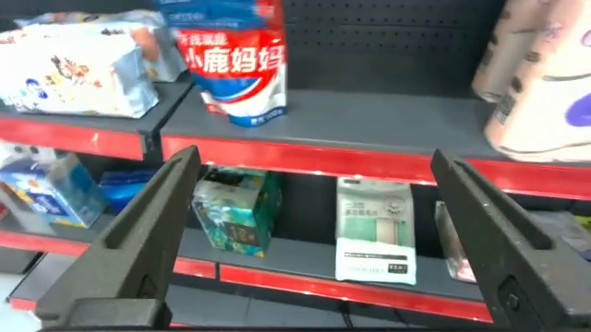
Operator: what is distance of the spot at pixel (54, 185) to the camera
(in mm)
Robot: From the viewpoint of this photo, the spot at pixel (54, 185) is 689 mm away.
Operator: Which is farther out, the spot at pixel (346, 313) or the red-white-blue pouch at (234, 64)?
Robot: Of the spot at pixel (346, 313) and the red-white-blue pouch at (234, 64), the one sitting further away is the spot at pixel (346, 313).
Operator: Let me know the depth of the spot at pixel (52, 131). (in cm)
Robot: From the lens, the spot at pixel (52, 131) is about 45.6 cm away.
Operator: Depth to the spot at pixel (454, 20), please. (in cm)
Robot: The distance between the lens and the spot at pixel (454, 20) is 53.2 cm.
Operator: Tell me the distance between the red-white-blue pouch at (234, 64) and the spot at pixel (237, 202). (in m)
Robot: The actual distance between the red-white-blue pouch at (234, 64) and the spot at pixel (237, 202) is close to 0.290 m.
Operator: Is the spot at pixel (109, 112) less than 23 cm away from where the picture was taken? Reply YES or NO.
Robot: NO.
